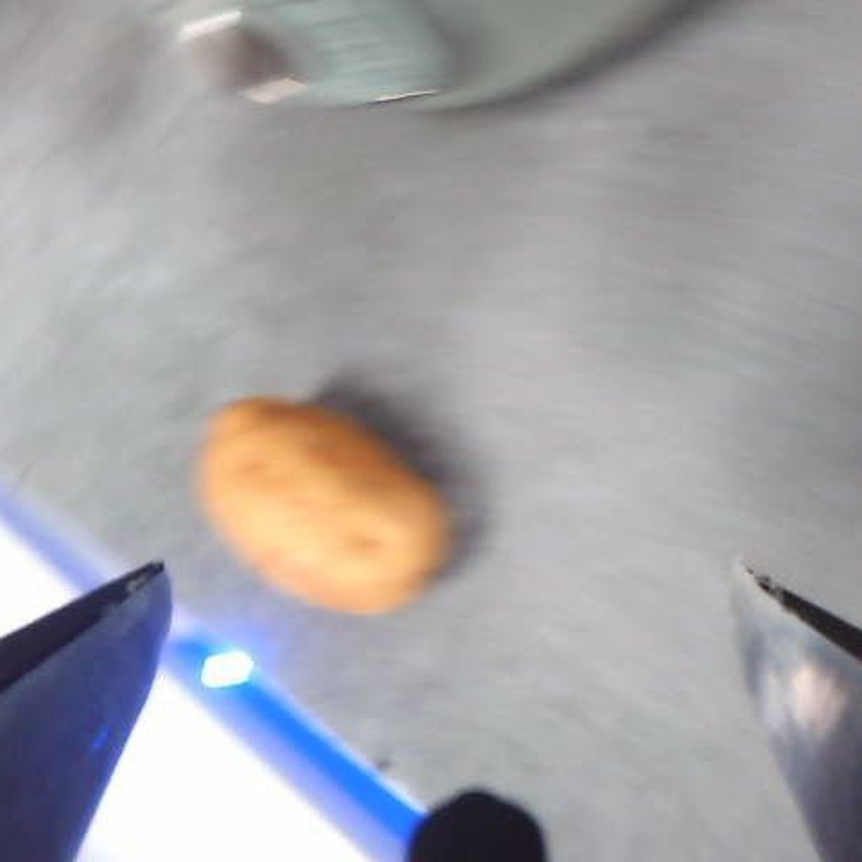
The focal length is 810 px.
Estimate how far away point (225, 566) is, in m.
0.341
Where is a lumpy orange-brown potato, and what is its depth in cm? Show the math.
Position in the image: (306, 494)
Opposite edges: (211, 422), (423, 587)
Size in the image = sqrt((423 - 211)**2 + (587 - 422)**2) = 269 px
Actual size ~ 9.8 cm
Depth = focal length * actual size / size in the image = 810 * 9.8 / 269 = 29.5 cm
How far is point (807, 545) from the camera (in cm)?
25.3
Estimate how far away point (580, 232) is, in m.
0.288
